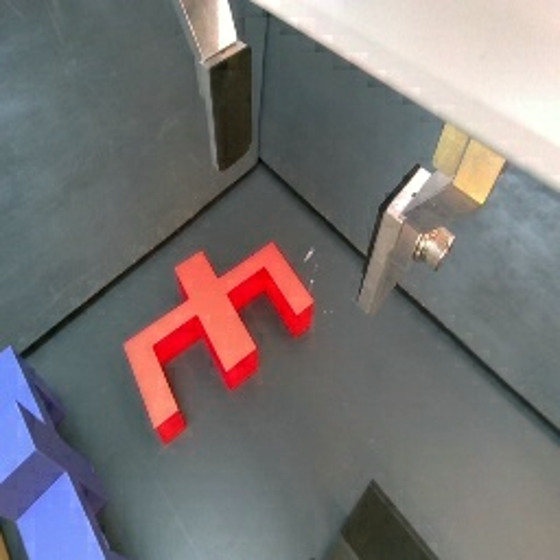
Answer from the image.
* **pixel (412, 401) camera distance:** 30.2 cm
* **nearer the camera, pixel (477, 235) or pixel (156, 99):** pixel (477, 235)
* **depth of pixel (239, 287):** 32.6 cm
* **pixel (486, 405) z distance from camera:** 30.0 cm
